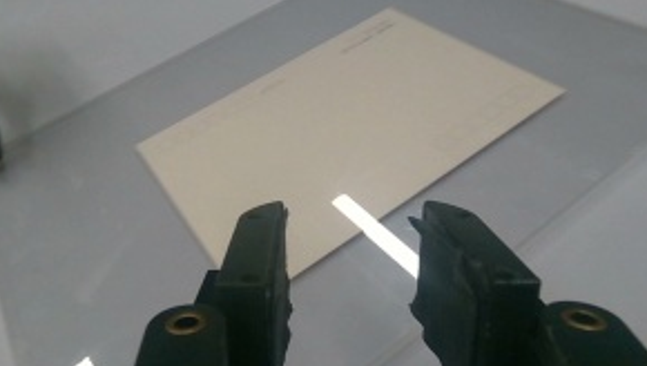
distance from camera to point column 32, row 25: 404 mm
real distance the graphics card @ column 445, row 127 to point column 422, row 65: can't see any graphics card
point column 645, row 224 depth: 187 mm
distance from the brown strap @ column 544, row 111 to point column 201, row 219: not in view
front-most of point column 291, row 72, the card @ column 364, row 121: the card @ column 364, row 121
